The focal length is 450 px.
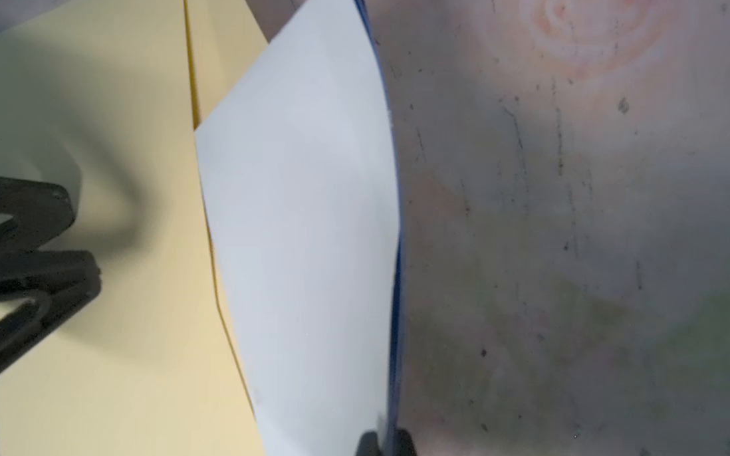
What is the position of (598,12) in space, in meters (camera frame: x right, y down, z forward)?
(0.066, -0.057, 0.121)

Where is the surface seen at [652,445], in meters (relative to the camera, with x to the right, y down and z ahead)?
(0.076, 0.053, 0.119)

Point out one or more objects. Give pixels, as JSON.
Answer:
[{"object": "letter", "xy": [304, 228]}]

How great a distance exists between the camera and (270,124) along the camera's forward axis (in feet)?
0.40

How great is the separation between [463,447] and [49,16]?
194 mm

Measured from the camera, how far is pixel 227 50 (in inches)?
5.69

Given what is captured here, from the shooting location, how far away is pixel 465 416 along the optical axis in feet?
0.42

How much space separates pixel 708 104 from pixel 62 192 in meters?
0.20

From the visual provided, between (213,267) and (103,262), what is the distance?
4.1 centimetres

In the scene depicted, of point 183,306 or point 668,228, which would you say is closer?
point 668,228

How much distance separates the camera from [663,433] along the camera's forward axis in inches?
4.66

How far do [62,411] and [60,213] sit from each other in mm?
63

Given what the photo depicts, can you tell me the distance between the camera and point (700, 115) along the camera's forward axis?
11.5 centimetres

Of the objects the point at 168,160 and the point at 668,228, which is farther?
the point at 168,160

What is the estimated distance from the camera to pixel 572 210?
123 mm

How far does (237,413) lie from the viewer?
0.14m

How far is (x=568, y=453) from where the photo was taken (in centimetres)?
12.4
